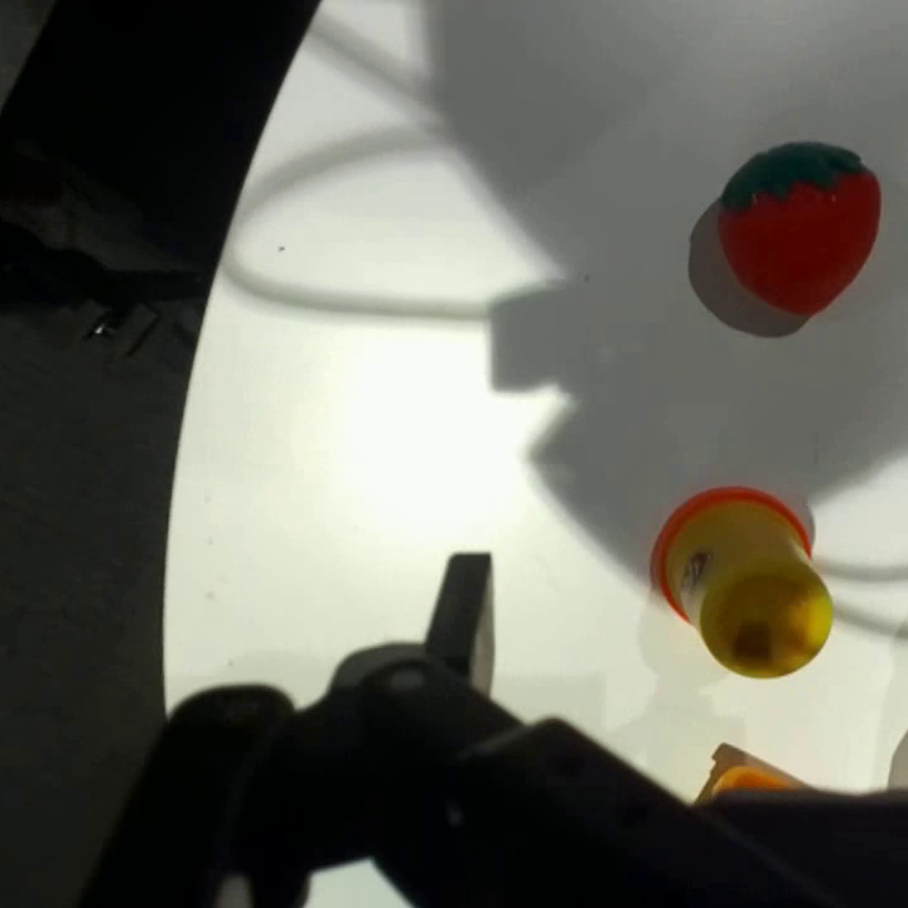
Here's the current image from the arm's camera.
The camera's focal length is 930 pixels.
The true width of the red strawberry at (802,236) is 1.8 inches.
